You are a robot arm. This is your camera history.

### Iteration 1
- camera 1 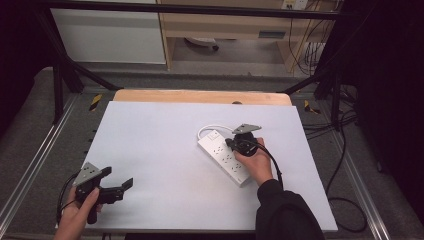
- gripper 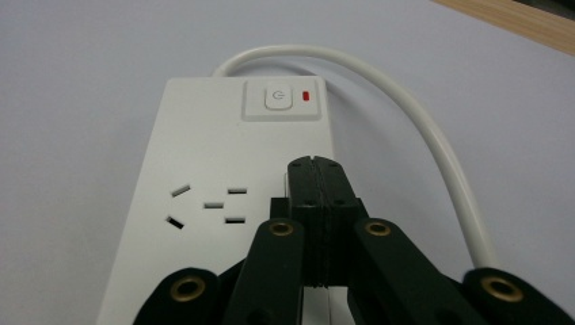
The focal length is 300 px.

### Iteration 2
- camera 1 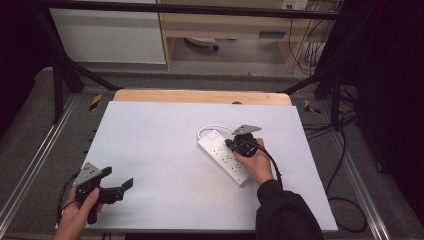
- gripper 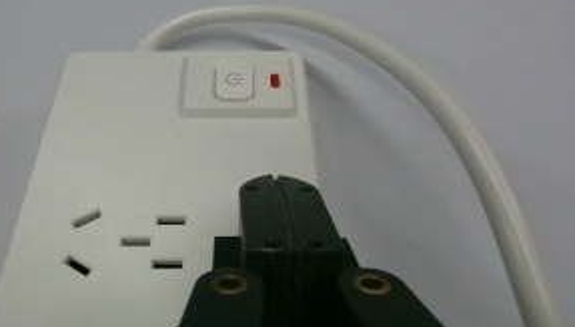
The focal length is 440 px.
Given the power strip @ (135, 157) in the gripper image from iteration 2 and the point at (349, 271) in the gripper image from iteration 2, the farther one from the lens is the power strip @ (135, 157) in the gripper image from iteration 2.
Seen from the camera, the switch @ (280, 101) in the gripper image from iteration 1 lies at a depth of 14.6 centimeters.
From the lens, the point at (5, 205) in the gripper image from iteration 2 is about 13.9 centimeters away.
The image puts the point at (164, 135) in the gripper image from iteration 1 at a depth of 13.7 centimeters.
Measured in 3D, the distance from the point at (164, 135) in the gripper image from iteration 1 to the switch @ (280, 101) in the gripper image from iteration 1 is 5.7 centimeters.
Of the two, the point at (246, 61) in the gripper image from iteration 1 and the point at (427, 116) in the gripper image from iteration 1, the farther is the point at (246, 61) in the gripper image from iteration 1.
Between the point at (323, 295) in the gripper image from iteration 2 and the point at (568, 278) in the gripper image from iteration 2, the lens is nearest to the point at (323, 295) in the gripper image from iteration 2.
